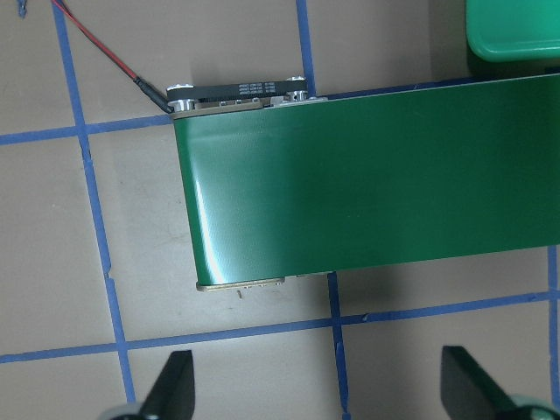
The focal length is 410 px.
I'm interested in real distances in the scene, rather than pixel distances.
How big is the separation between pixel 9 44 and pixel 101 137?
0.416ft

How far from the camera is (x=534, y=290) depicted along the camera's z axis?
1.459 feet

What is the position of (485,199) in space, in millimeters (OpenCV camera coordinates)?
(179, -10, 359)

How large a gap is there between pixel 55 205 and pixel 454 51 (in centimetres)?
44.1

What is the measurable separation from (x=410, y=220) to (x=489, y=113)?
4.51 inches

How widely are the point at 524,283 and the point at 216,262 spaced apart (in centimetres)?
33.6

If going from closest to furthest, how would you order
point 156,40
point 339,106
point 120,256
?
point 339,106 → point 156,40 → point 120,256

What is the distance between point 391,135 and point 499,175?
0.337 ft

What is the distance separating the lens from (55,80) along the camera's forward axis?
1.341 feet

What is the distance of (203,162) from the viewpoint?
1.153ft

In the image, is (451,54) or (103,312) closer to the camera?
(451,54)

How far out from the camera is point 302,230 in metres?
0.359

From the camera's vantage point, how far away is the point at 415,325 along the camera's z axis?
0.450 metres

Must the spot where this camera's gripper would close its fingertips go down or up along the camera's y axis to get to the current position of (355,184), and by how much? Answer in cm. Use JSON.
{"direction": "up", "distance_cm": 8.2}

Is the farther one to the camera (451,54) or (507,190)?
(451,54)

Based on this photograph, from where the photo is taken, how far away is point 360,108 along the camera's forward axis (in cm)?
34.6

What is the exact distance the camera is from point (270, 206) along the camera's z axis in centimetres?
35.7

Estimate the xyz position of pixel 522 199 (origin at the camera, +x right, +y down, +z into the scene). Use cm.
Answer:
(21.4, -1.0, 36.0)

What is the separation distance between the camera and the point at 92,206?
1.405ft

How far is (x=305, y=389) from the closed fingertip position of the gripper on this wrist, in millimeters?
333

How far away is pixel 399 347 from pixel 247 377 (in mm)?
174

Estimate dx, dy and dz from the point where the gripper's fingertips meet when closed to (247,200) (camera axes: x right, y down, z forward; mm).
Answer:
(-43, -67, 196)

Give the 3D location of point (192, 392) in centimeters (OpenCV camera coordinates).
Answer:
(-3.2, 6.5, 14.6)

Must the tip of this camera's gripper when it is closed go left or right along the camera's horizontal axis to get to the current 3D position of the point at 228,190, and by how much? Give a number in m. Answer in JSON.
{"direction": "left", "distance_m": 0.059}

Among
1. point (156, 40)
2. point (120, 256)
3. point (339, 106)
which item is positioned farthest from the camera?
point (120, 256)

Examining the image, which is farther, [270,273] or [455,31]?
[455,31]

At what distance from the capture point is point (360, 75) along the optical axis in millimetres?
410
